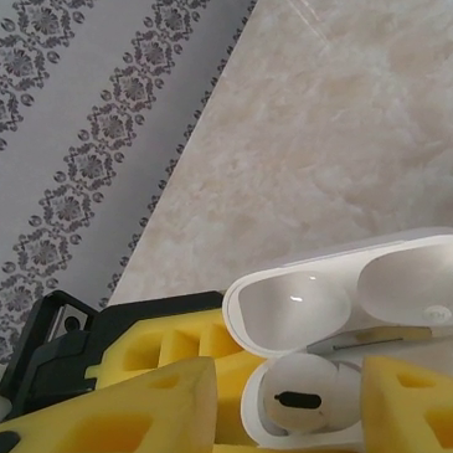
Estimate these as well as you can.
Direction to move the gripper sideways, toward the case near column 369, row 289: right.
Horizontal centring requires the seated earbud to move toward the left.
